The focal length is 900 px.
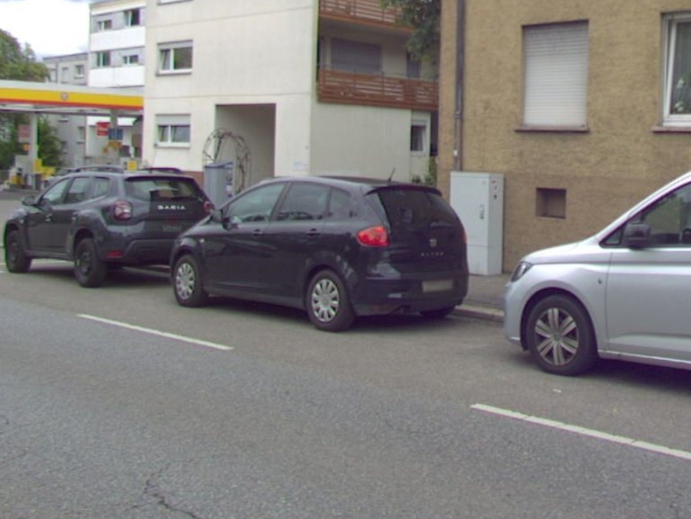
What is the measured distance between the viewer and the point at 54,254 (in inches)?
558

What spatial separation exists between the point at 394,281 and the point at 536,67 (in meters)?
4.82

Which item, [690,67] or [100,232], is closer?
[690,67]

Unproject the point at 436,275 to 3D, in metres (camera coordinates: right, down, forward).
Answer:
(0.94, 0.16, 9.18)

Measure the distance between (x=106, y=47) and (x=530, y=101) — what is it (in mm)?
60509

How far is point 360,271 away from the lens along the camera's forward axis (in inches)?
354

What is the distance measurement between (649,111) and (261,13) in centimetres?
2185

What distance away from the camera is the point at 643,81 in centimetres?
1073

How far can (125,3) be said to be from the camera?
65.6 metres

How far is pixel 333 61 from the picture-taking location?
103 feet

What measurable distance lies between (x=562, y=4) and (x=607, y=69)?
1164mm

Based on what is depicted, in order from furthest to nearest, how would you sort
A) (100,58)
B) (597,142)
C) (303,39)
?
(100,58), (303,39), (597,142)

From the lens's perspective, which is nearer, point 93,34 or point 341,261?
point 341,261

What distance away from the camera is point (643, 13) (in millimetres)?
10664

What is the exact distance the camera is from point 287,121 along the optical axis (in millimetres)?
29754

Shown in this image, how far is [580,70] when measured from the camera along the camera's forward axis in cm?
1161

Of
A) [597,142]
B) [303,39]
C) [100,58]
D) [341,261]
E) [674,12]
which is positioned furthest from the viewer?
[100,58]

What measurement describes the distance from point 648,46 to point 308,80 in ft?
62.7

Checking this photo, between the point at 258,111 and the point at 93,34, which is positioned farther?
the point at 93,34

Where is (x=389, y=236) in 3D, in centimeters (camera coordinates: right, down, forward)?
(45, -23, 891)

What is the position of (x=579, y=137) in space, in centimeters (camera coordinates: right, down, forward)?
(312, -156, 1158)

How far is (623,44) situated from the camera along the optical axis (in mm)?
10929

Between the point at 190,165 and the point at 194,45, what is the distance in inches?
168
